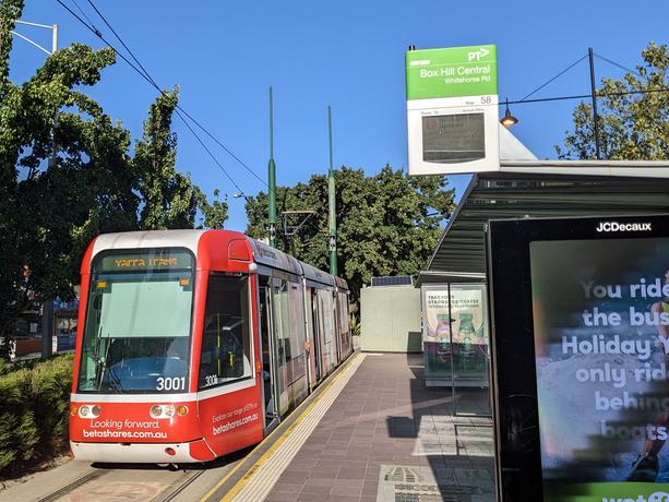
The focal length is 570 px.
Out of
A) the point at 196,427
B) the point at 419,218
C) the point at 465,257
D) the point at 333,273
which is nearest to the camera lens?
the point at 196,427

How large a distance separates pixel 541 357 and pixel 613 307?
0.42 metres

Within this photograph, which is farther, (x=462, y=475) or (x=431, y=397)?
(x=431, y=397)

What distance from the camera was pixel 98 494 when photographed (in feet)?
20.2

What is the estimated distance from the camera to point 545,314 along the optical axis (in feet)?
9.18

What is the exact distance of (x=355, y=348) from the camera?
87.9ft

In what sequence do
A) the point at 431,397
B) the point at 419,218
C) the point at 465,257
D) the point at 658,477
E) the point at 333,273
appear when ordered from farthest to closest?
1. the point at 419,218
2. the point at 333,273
3. the point at 431,397
4. the point at 465,257
5. the point at 658,477

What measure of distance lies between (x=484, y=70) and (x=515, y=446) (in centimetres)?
262

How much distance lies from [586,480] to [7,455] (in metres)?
6.27

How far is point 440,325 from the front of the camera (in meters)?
13.2

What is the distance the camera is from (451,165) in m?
3.90

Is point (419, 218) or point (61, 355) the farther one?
point (419, 218)

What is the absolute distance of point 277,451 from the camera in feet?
25.0

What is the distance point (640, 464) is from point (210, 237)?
5551 millimetres

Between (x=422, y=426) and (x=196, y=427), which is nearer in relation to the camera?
(x=196, y=427)

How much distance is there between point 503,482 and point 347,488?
3.69 m

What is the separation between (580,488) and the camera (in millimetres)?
2742

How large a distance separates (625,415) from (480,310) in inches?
404

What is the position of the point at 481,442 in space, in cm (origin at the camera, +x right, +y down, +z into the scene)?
(210, 273, 822)

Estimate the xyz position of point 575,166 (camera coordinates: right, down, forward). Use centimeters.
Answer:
(152, -53, 364)

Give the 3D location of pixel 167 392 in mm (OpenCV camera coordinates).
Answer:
(-1885, 1595, 6473)

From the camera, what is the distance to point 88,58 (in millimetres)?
9699

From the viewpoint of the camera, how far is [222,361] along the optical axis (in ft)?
23.3
